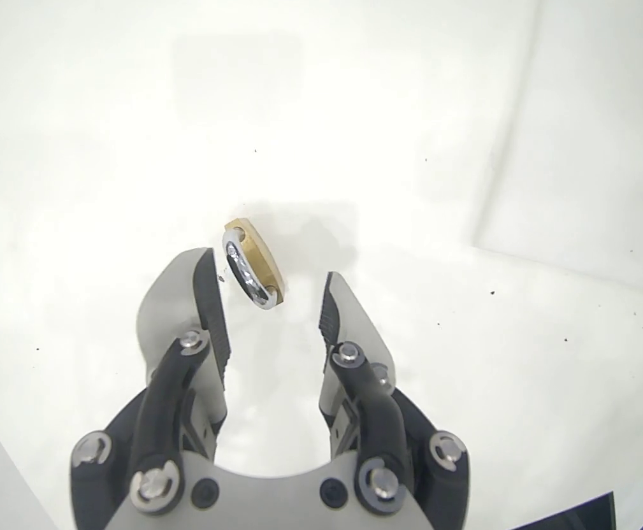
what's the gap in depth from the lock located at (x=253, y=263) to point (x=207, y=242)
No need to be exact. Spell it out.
One inch

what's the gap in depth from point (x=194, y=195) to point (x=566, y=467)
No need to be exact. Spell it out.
Two inches

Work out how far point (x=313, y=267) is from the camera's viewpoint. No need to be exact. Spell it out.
Seven inches

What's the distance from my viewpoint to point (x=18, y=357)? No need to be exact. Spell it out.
Seven inches

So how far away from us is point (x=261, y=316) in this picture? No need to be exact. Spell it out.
Seven inches

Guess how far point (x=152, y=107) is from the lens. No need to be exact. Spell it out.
Six inches

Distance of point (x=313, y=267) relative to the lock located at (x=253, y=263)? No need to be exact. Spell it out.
Two inches

